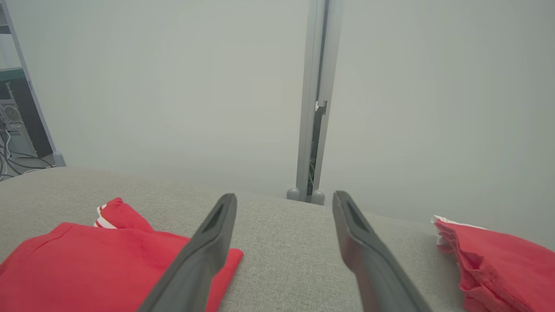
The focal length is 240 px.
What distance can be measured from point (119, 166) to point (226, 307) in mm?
809

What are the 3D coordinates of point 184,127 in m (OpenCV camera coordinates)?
(-0.278, -0.083, 0.730)

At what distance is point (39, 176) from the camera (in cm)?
50.9

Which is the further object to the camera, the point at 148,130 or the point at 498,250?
the point at 148,130

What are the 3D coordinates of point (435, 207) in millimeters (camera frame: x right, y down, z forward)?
(415, 134, 609)

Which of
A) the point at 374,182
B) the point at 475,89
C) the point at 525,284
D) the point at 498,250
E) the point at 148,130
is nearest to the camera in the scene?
the point at 525,284

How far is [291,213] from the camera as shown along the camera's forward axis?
15.11 inches

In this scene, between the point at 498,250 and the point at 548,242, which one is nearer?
the point at 498,250

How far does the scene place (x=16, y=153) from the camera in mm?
1189

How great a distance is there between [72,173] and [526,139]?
39.70 inches

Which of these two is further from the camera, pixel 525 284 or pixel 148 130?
pixel 148 130

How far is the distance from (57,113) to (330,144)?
0.92 meters

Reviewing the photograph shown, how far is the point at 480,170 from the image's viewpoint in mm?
554

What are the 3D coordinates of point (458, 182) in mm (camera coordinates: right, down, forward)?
(449, 66, 576)

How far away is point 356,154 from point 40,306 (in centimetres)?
61.7

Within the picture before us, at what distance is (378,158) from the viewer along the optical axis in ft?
2.03

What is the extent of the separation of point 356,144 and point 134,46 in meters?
0.66

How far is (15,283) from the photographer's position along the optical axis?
0.619 ft

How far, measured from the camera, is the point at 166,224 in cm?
34.2

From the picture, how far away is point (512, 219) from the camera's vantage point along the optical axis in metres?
0.56

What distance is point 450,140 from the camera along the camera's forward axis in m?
0.56

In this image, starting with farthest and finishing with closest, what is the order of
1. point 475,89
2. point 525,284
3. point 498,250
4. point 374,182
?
point 374,182 > point 475,89 > point 498,250 > point 525,284

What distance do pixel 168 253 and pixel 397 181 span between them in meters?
0.57
